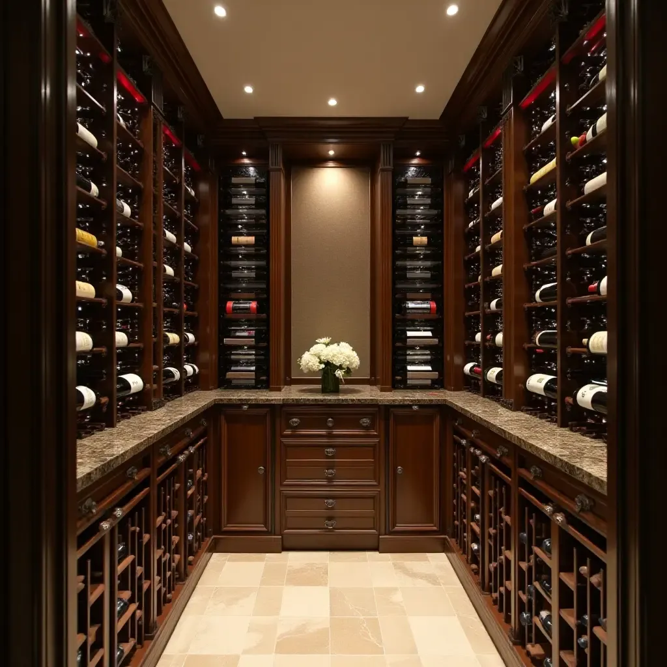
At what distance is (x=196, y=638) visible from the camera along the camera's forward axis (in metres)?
2.36

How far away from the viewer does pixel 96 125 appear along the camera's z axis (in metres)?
2.16

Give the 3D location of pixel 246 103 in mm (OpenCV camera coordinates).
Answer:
(-621, -1641, 3383)

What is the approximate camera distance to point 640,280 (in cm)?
101

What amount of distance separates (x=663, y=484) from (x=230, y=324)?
328cm

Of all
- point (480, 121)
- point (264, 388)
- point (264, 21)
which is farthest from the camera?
point (264, 388)

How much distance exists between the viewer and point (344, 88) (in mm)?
3143

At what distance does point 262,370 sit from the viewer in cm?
383

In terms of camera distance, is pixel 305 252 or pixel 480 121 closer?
pixel 480 121

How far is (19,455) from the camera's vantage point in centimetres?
101

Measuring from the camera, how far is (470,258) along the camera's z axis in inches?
139

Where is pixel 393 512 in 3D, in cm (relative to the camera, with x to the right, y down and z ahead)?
(43, 128, 338)

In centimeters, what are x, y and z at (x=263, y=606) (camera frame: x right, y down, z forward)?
(-39, 152, 264)

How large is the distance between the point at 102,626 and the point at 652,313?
1917mm

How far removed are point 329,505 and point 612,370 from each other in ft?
8.66

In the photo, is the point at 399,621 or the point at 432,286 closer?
the point at 399,621

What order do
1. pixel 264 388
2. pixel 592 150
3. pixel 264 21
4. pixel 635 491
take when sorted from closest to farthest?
pixel 635 491
pixel 592 150
pixel 264 21
pixel 264 388

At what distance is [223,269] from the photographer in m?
3.85

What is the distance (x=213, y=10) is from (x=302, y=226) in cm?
180

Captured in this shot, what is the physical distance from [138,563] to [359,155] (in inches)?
129

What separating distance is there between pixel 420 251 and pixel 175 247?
1.89 m

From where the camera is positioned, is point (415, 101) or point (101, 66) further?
point (415, 101)

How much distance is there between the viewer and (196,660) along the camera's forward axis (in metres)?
2.19
